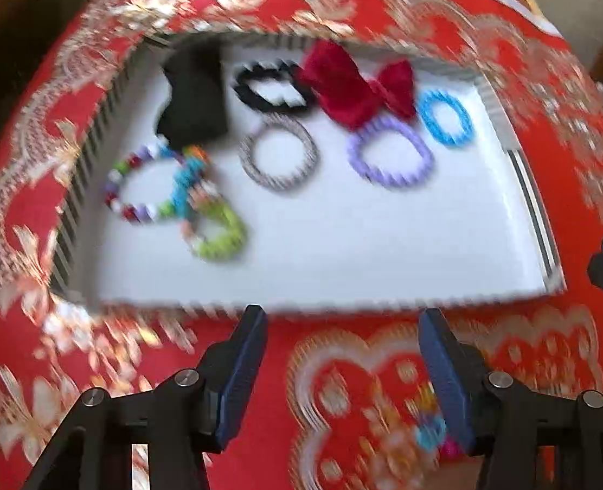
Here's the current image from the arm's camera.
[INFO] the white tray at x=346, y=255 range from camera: 8.4 inches.
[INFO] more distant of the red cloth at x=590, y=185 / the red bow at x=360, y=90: The red cloth.
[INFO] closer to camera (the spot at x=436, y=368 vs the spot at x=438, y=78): The spot at x=436, y=368.
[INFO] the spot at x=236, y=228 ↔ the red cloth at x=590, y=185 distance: 15.7 inches.
